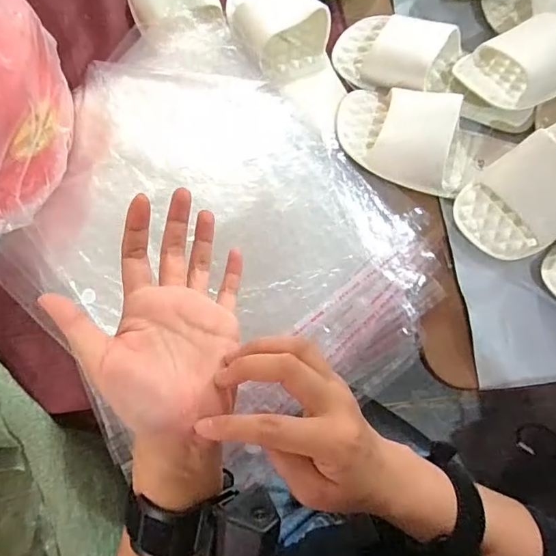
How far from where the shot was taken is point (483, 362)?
46.2 centimetres

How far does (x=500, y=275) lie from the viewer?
18.56 inches

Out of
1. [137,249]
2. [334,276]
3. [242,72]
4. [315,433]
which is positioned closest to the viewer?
[315,433]

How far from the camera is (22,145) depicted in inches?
15.66

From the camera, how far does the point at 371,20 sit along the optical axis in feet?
1.737

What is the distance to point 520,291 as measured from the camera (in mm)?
471

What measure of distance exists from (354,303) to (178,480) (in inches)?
9.29

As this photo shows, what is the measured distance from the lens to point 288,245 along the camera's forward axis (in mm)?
444

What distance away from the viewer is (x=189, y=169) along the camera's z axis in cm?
45.4

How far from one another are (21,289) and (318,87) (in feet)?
1.247

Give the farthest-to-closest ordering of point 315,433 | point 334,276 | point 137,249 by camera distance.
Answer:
point 334,276 > point 137,249 > point 315,433

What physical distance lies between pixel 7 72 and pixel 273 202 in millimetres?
255

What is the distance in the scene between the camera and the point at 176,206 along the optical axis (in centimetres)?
30.9

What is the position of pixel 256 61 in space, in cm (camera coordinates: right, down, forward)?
(-2.4, -24.0, 49.1)

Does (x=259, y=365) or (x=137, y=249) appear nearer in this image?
(x=259, y=365)

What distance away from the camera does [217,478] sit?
293 mm

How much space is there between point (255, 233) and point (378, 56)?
0.238 metres

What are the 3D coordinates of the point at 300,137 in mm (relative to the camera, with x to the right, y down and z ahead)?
(23, -151, 478)

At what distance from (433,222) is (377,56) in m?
0.190

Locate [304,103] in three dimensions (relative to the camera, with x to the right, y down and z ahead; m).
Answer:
(0.029, -0.193, 0.491)

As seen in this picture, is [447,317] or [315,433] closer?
[315,433]

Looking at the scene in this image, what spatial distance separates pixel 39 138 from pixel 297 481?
14.75 inches

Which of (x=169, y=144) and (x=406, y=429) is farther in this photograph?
(x=406, y=429)
